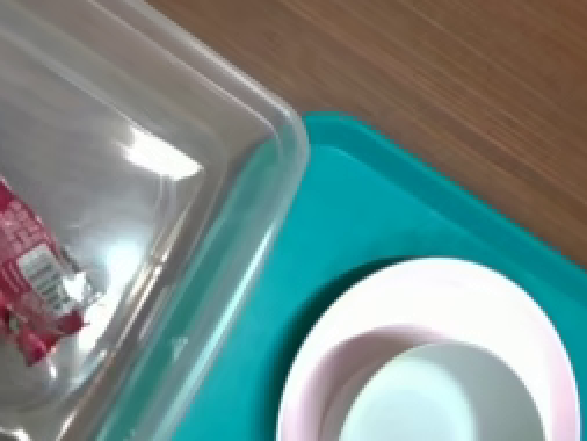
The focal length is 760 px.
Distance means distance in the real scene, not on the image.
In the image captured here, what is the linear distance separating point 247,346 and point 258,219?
11.4cm

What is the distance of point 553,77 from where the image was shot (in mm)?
477

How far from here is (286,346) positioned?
0.396 metres

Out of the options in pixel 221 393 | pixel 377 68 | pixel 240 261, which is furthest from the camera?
pixel 377 68

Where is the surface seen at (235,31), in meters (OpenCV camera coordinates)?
(-0.031, -0.100, 0.400)

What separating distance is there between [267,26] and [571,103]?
0.206 metres

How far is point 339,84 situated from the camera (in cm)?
42.1

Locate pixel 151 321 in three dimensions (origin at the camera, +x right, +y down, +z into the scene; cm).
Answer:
(-6.9, 4.9, 36.6)

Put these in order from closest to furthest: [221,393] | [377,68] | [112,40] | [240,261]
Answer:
[240,261], [112,40], [221,393], [377,68]

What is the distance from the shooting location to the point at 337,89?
0.420 meters

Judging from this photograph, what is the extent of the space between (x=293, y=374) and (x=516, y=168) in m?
0.191

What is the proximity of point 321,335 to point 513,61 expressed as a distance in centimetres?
21.2

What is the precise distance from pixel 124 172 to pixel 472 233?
0.663 ft

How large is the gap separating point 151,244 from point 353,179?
0.117 metres

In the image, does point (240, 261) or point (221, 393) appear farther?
point (221, 393)

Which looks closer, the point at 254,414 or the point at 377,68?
the point at 254,414

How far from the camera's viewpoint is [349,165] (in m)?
0.415

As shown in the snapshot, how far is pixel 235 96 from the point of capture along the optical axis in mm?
288

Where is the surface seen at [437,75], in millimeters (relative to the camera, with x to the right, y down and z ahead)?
(84, -85, 445)

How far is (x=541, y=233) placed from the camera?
0.465 m

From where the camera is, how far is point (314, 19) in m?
0.418

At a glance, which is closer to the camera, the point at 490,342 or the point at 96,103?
the point at 96,103

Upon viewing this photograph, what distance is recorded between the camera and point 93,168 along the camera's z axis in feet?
1.195
